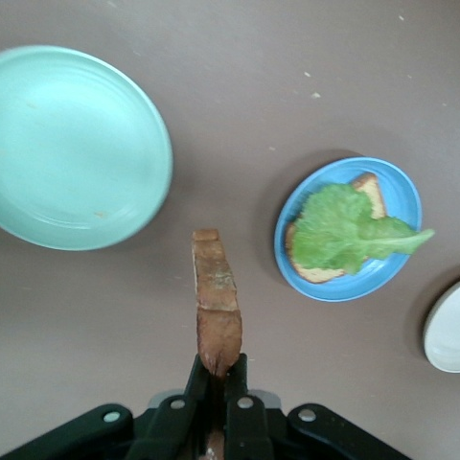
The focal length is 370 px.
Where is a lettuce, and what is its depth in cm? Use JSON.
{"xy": [337, 235], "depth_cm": 43.9}
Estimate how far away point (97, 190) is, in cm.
40.1
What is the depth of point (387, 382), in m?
0.645
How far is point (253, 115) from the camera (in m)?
0.411
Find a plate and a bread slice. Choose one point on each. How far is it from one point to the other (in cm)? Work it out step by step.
Plate: pixel (58, 149), depth ≈ 37.6 cm
Bread slice: pixel (367, 184), depth ≈ 45.3 cm
Gap in the image plane ≈ 34.0 cm
Depth gap = 45.3 - 37.6 = 7.7 cm
Total distance = √(gap in the image plane² + depth gap²) = √(34.0² + 7.7²) = 34.9 cm
